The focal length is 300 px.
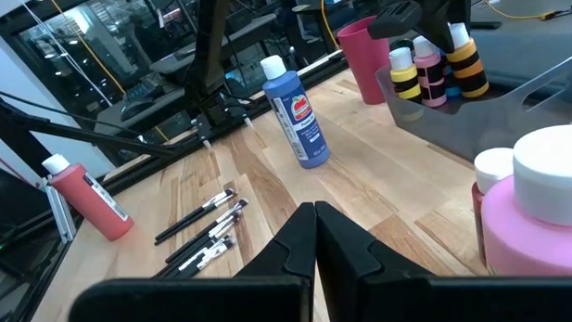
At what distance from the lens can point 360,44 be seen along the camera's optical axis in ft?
1.54

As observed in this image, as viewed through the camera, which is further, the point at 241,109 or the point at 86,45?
the point at 86,45

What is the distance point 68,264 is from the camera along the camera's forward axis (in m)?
0.52

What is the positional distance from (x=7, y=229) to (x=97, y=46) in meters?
3.28

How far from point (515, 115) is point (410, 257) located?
166 mm

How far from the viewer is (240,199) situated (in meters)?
0.45

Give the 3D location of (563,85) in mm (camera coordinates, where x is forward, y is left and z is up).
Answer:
(293, -276, 75)

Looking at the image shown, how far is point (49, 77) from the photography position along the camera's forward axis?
10.489ft

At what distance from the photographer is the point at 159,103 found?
101.8 centimetres

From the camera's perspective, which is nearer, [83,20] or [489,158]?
[489,158]

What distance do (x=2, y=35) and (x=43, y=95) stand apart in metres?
0.63

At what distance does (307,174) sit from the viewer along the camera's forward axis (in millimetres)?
440

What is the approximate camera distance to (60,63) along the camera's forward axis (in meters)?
3.21

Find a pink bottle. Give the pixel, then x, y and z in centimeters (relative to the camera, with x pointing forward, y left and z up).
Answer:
[427, 72], at (41.1, -19.6, 12.2)

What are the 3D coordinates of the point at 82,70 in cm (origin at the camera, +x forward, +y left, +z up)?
(329.9, 223.4, 99.5)

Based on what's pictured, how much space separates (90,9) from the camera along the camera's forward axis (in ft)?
10.52

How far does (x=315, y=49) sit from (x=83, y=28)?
8.176 ft

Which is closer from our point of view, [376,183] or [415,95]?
[376,183]
